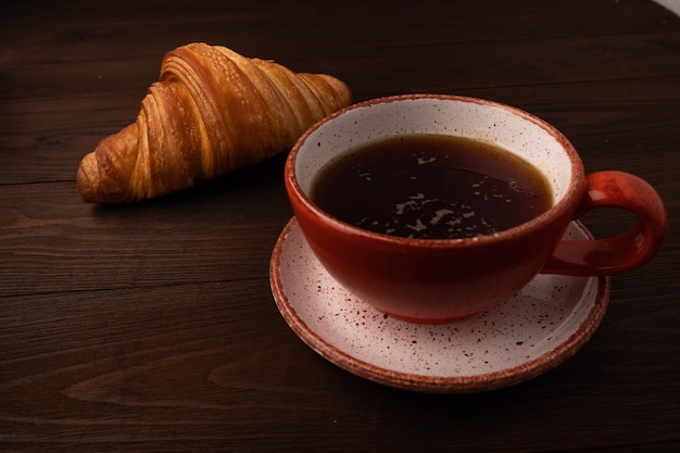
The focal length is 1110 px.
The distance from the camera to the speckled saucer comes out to 45.7 cm.
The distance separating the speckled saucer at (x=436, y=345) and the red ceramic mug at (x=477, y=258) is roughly 5.2 cm.
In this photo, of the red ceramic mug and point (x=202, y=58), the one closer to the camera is the red ceramic mug.
